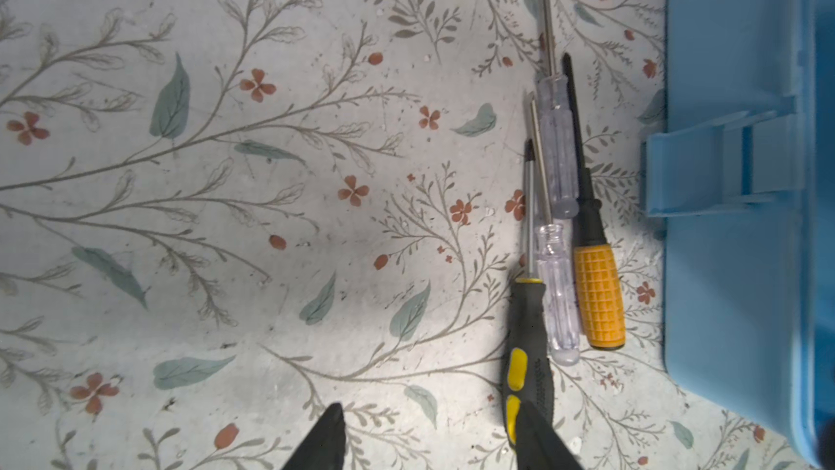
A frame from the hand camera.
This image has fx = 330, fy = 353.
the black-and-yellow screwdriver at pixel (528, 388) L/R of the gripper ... Right
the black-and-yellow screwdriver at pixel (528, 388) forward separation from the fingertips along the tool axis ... 2 in
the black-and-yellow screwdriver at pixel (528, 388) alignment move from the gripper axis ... Right by 2 in, then down by 2 in
